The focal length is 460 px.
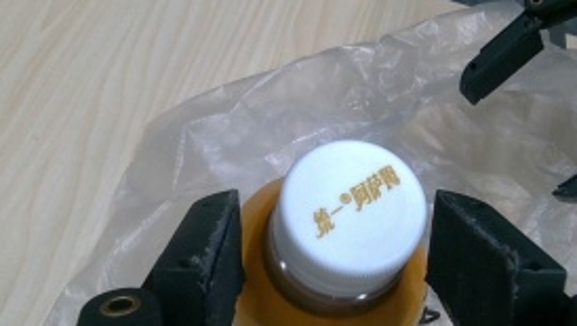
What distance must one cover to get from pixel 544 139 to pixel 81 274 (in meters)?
0.283

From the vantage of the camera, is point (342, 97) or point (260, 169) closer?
point (260, 169)

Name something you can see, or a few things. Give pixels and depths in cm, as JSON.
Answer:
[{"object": "white cap", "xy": [356, 207], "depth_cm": 7.7}]

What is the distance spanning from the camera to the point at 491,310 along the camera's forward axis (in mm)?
73

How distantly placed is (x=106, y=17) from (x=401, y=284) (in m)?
0.302

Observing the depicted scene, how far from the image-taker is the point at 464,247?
0.273 ft

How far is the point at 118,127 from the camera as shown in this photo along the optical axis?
28.5 centimetres

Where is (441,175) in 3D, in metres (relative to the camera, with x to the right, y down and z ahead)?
(0.086, 0.007, 0.256)

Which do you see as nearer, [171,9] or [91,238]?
[91,238]

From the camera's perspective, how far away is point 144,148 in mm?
261

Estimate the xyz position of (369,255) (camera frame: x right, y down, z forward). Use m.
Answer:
(0.013, 0.015, 0.073)

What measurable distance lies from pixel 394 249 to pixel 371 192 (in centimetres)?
1.1

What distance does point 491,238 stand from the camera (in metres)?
0.076

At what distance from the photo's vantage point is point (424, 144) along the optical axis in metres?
0.278

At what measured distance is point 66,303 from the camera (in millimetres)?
213

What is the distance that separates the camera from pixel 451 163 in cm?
27.4

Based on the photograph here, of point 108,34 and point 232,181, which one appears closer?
point 232,181
